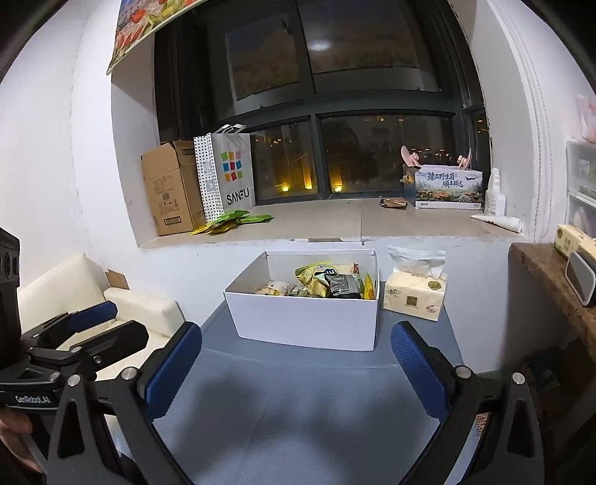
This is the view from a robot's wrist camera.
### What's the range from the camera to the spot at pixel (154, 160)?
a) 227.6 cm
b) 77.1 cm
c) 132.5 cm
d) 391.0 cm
b

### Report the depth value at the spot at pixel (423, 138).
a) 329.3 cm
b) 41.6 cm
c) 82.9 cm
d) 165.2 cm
c

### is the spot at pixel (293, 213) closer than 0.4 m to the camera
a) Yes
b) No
b

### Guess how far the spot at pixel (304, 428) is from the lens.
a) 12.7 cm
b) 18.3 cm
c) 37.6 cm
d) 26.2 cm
d

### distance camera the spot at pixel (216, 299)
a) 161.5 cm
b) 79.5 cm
b

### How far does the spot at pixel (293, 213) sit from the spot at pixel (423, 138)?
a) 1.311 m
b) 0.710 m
b

